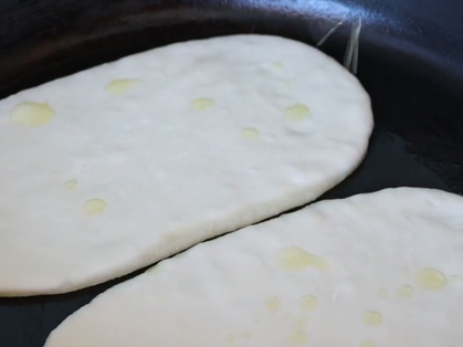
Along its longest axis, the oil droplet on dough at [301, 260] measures 18 mm.
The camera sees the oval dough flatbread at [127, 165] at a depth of 444 mm.
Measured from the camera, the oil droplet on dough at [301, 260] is 414 mm away.
